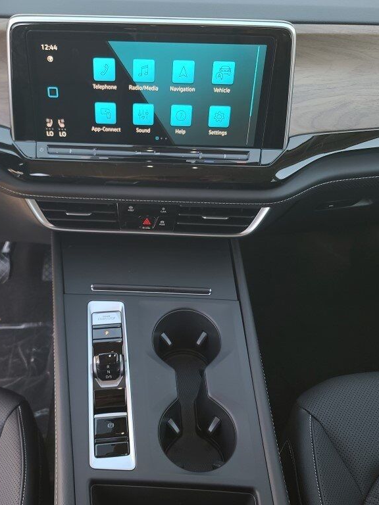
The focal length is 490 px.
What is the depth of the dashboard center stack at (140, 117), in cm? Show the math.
Endpoints: (11, 125), (289, 125)
Physical span ≈ 36.7 cm
Span in pixels = 289 − 11 = 278 px
Depth = focal length × physical span / span in pixels = 490 × 36.7 / 278 = 64.7 cm
